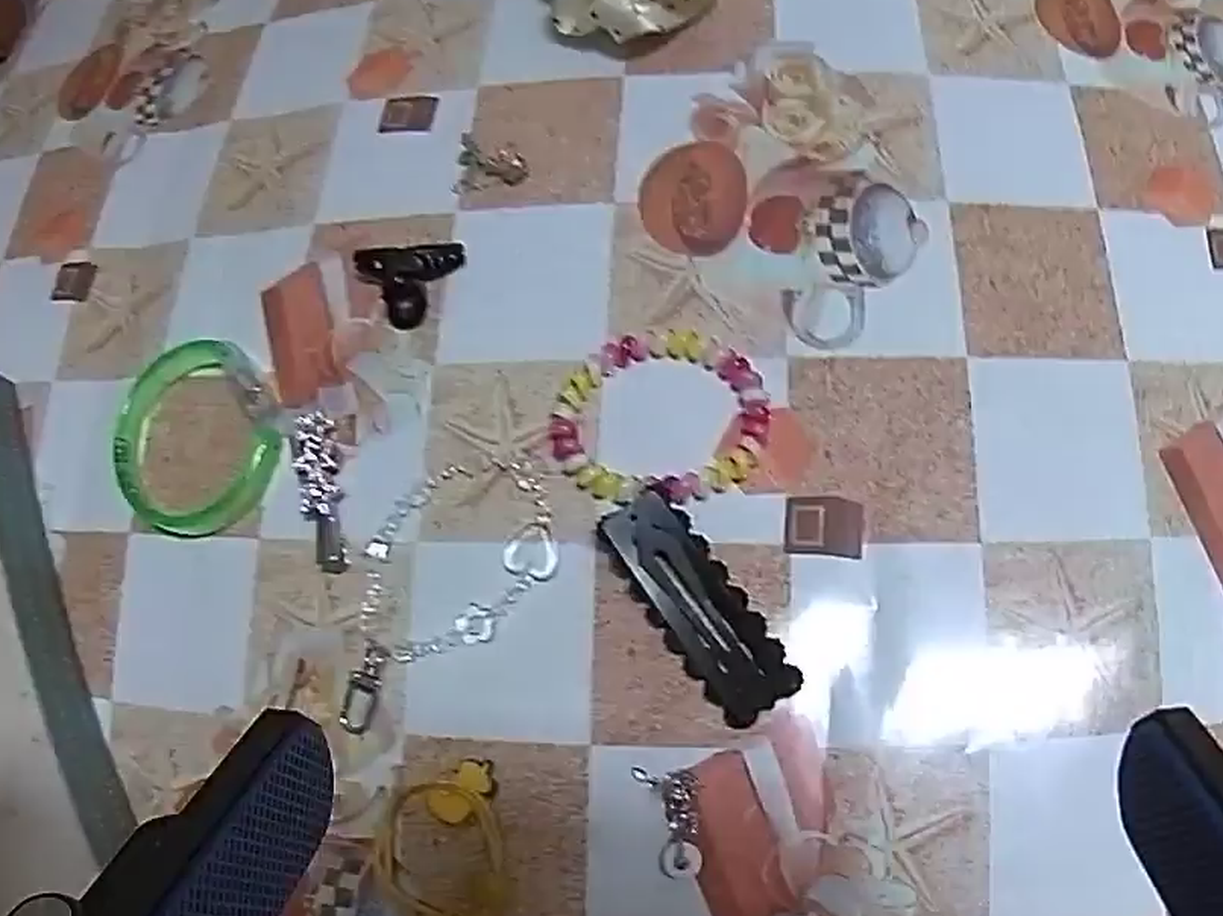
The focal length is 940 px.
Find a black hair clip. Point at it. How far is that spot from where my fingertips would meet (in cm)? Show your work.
Where the fingertips would meet: pixel (729, 713), depth ≈ 12.9 cm
Black hair clip: pixel (716, 634), depth ≈ 28.8 cm
Ahead = object depth - fingertip depth = 28.8 - 12.9 = 15.9 cm
Right of the fingertips ≈ -0.3 cm
Down from the fingertips ≈ 1.9 cm
Straight-line distance = √(ahead² + right² + down²) = √(15.9² + (-0.3)² + 1.9²) = 16.0 cm
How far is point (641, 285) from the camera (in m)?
0.34
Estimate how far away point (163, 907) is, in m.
0.07
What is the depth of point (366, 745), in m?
0.29
